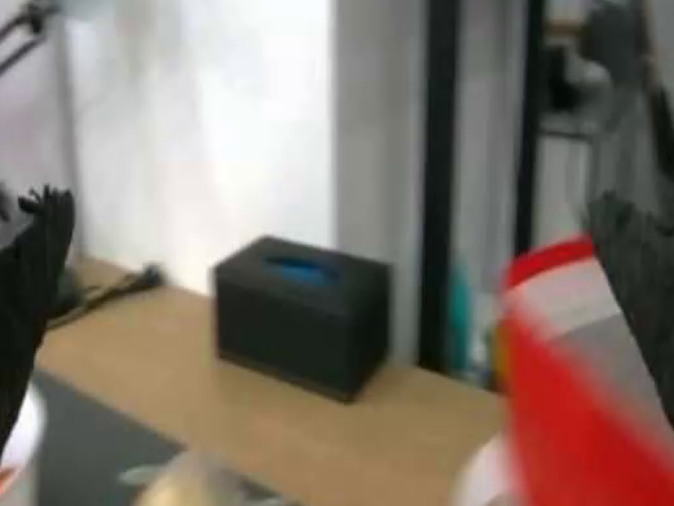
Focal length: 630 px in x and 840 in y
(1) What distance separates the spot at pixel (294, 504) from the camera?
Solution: 614 millimeters, roughly.
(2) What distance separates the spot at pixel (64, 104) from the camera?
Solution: 1050 millimeters, roughly.
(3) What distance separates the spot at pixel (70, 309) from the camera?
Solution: 927 millimeters, roughly.
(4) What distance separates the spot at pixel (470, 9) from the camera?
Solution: 1028 millimeters, roughly.
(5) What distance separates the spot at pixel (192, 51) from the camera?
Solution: 900 millimeters, roughly.
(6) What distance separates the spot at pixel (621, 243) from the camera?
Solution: 120 millimeters, roughly.
